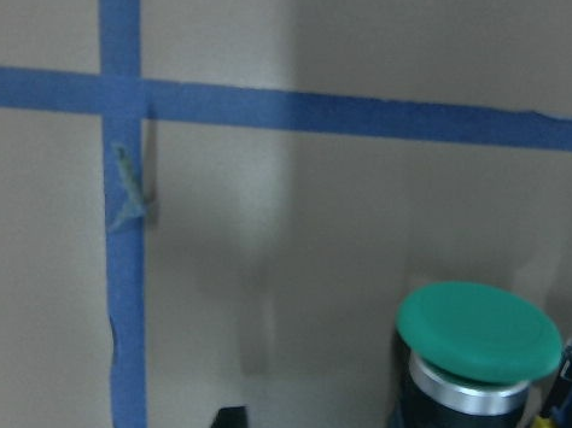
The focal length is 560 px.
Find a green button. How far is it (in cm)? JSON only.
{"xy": [478, 332], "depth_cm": 13.3}
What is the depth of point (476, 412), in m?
0.13
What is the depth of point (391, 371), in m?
0.17
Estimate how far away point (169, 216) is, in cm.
15.3
